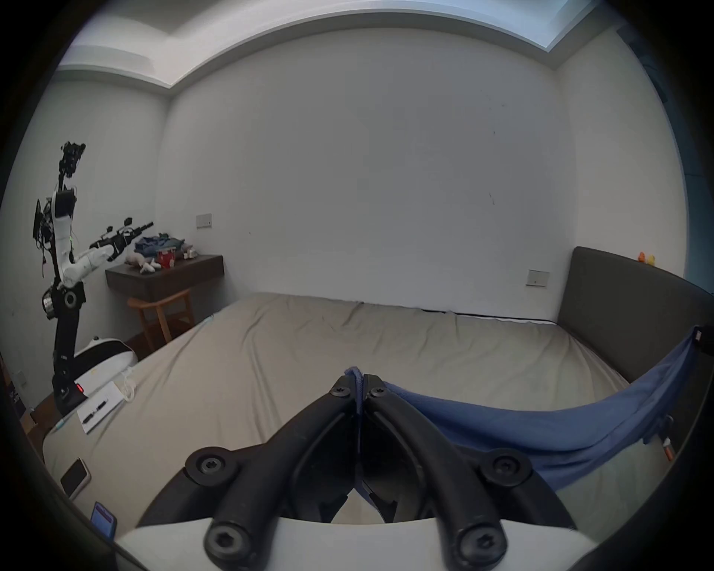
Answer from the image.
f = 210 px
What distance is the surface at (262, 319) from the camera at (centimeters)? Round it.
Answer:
around 89 centimeters
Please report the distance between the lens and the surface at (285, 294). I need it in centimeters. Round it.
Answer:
around 121 centimeters
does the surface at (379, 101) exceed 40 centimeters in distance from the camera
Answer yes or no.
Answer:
yes
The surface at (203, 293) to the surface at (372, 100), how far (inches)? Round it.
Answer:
around 67 inches
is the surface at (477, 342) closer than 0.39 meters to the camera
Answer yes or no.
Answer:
no
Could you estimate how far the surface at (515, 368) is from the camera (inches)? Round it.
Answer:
around 23 inches
